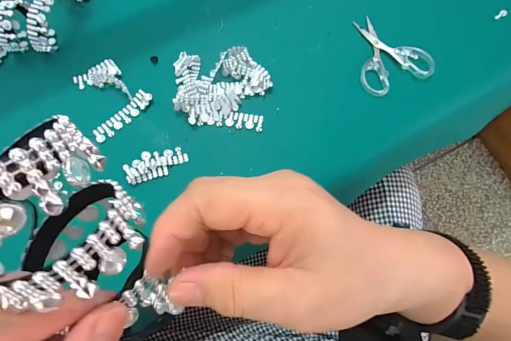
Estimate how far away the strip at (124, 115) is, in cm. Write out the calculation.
Opposite edges: (95, 64), (128, 124)
Physical size across the line of sight ≈ 8.0 cm
Apparent size = √((128 − 95)² + (124 − 64)²) = 68 px
Focal length ≈ 290 px
Distance from the camera = focal length × physical size ÷ apparent size = 290 × 8.0 ÷ 68 = 34.1 cm
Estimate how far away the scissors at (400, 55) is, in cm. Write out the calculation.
Opposite edges: (362, 68), (435, 68)
Physical size across the line of sight ≈ 9.2 cm
Apparent size = 435 − 362 = 73 px
Distance from the camera = focal length × physical size ÷ apparent size = 290 × 9.2 ÷ 73 = 36.5 cm
